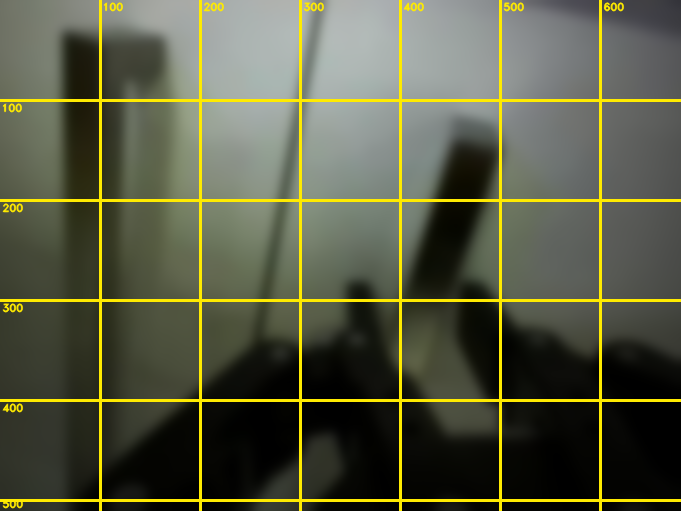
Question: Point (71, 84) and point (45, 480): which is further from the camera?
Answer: point (45, 480)

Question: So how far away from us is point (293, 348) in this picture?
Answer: 121 millimeters

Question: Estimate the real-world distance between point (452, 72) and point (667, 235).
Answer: 80 millimeters

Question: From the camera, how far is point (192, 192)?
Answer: 184 millimeters

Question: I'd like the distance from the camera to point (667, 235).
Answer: 158 millimeters

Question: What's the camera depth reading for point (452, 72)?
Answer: 150 millimeters

